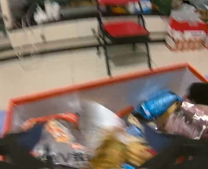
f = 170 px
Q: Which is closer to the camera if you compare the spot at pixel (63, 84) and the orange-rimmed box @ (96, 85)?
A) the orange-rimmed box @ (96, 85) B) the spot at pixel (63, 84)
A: A
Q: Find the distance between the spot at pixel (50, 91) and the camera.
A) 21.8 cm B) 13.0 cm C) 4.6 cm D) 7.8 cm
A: A
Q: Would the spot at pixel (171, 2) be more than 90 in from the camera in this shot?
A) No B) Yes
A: A
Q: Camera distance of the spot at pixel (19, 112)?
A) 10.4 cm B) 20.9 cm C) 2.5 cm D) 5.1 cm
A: B
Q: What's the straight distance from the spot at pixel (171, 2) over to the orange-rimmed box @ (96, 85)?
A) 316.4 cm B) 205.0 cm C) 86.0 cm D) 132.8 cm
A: D
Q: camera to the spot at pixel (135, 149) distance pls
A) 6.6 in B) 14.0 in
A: A
